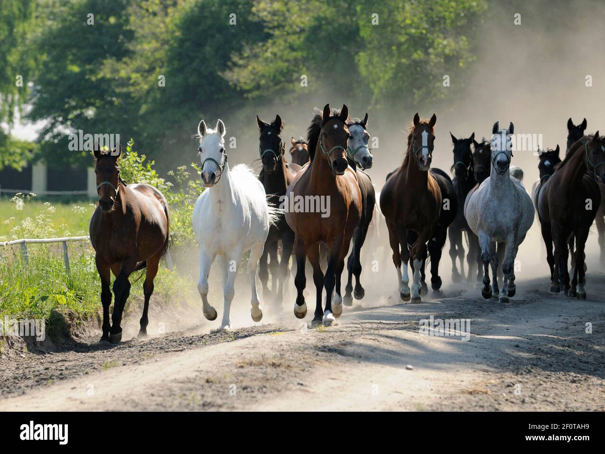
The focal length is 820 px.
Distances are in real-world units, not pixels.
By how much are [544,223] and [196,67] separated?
32.1m

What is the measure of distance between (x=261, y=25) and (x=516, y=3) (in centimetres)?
1938

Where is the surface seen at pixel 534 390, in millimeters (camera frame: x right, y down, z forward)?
(2126, 1501, 7510)

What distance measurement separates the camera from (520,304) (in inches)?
515

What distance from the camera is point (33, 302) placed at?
10877 millimetres

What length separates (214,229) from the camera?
34.3 feet

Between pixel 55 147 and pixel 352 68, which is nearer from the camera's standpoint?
pixel 352 68

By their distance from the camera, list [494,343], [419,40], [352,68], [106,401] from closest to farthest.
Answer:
[106,401] < [494,343] < [419,40] < [352,68]

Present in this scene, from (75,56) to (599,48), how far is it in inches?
1321

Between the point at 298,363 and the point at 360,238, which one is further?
the point at 360,238

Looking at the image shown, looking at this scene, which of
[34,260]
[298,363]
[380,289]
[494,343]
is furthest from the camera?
[380,289]

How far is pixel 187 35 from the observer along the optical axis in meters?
45.6

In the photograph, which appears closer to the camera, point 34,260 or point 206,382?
point 206,382

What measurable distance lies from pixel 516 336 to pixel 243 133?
34586mm

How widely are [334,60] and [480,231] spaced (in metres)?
30.5

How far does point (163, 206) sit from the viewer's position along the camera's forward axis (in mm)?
12545

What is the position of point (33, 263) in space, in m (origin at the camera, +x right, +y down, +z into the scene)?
(-3.90, 0.53, 11.90)

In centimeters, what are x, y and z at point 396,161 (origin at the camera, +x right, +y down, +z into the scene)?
(460, -320, 3986)

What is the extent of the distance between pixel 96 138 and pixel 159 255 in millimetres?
1938

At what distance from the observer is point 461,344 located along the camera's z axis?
8995mm

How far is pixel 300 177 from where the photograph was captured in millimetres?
10922

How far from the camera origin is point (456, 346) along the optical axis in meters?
8.84
